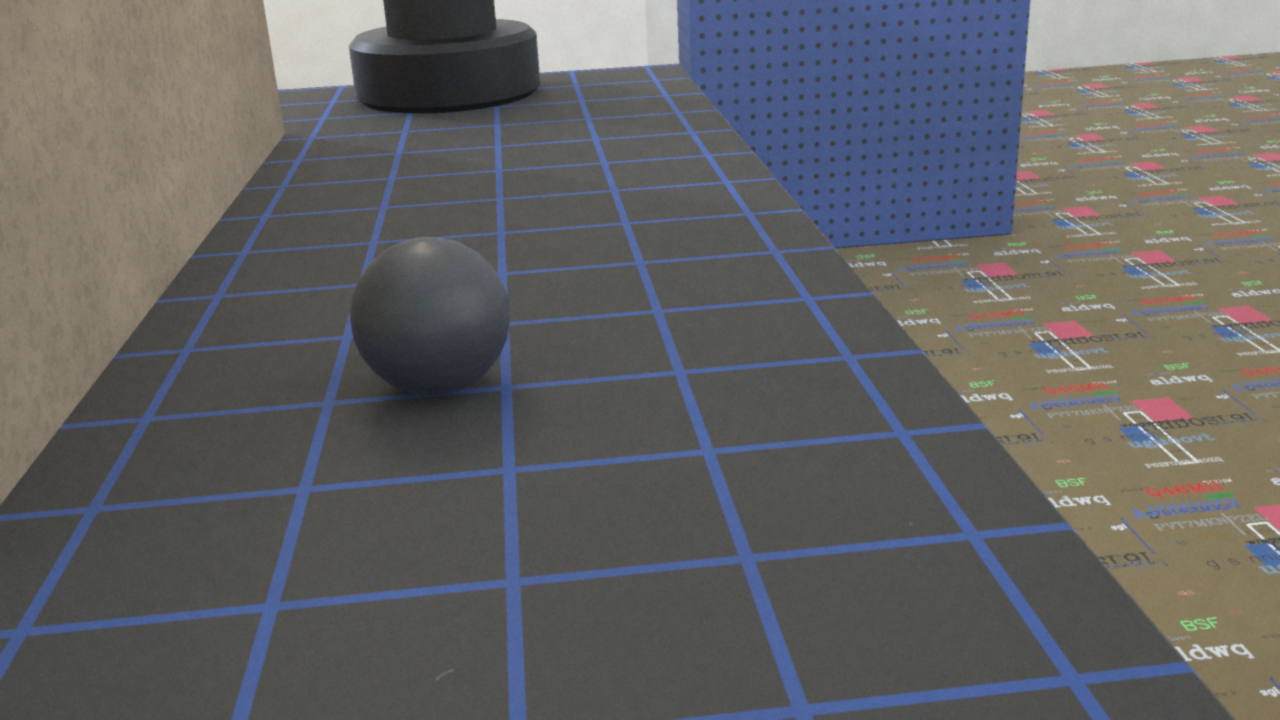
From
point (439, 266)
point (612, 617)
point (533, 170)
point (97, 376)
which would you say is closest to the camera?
point (612, 617)

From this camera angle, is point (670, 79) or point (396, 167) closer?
point (396, 167)

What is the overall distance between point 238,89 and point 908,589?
0.40 metres

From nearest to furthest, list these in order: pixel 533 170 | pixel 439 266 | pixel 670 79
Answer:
pixel 439 266
pixel 533 170
pixel 670 79

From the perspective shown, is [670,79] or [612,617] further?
[670,79]

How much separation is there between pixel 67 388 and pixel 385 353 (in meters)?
0.09

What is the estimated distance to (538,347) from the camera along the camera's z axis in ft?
1.11

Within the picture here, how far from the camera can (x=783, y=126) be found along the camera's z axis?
226.0 cm

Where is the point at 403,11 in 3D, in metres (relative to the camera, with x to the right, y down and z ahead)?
(-0.124, -0.182, 0.639)

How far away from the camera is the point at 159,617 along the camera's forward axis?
22.7cm

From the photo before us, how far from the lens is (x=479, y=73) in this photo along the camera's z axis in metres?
0.63

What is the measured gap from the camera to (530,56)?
656mm

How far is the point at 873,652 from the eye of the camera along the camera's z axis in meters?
0.21

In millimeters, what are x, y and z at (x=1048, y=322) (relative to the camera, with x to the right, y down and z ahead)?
(661, -61, 1980)

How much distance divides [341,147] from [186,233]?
0.16m

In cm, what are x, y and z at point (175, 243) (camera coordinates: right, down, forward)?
(-15.7, -3.9, 41.3)

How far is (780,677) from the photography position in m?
0.20

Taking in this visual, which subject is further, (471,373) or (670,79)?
(670,79)

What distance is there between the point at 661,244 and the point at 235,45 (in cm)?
22.7

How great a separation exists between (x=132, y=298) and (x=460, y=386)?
0.414 feet

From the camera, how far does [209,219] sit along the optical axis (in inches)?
18.02

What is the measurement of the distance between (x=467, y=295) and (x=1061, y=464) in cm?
138.7

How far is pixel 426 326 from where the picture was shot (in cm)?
29.0
